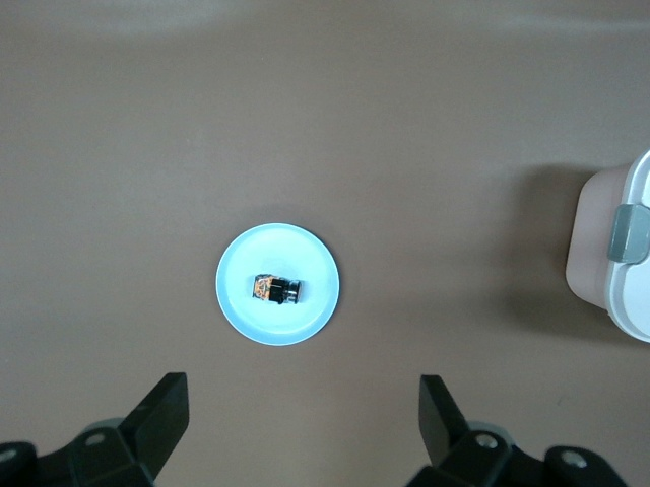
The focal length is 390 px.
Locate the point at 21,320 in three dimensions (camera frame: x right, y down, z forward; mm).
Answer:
(-493, 117, 628)

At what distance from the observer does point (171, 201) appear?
23.80 inches

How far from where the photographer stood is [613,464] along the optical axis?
24.17 inches

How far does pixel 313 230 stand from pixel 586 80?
1.493 feet

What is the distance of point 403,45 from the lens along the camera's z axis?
22.57 inches

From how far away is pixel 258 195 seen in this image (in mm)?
599

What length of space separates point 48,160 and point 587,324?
2.851ft

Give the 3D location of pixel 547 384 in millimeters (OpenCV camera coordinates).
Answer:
(341, 212, 606)

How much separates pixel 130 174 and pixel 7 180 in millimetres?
197

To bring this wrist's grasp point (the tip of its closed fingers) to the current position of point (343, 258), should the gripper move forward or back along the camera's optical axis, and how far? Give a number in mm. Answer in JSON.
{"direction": "forward", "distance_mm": 438}

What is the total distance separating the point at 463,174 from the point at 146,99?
1.610 feet

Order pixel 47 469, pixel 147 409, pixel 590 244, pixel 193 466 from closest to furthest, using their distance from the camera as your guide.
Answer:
pixel 47 469 < pixel 147 409 < pixel 590 244 < pixel 193 466

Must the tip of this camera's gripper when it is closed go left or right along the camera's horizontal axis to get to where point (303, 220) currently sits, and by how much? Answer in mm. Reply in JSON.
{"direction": "left", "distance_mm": 28}

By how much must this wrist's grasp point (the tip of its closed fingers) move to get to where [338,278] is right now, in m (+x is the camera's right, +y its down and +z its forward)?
(0.026, -0.016, 0.425)

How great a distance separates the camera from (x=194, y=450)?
0.636m

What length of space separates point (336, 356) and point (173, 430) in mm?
494

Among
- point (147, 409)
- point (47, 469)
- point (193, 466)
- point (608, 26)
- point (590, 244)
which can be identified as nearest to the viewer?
point (47, 469)

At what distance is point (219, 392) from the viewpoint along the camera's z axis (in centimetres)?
62.7

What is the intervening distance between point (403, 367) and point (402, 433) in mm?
108

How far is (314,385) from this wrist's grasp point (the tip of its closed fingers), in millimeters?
481

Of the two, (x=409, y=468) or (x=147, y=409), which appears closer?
(x=147, y=409)

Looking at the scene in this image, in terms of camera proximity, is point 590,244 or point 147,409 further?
point 590,244

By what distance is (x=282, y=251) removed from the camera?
601 millimetres

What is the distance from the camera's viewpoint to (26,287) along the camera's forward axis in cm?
62.3

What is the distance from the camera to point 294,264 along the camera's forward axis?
1.975 feet

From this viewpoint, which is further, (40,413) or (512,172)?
(40,413)

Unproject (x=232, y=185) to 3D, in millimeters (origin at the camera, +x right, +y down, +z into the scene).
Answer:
(-147, -96, 599)
